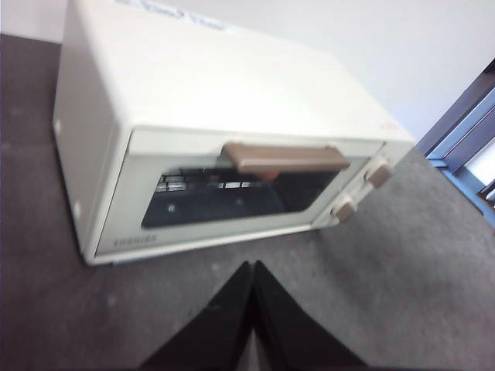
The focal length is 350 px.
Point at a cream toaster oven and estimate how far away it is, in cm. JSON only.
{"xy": [206, 131], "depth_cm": 25.9}
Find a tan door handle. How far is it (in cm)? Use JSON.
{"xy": [250, 158], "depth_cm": 27.3}
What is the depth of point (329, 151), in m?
0.34
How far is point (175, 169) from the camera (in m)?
0.28
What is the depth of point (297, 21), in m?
0.76
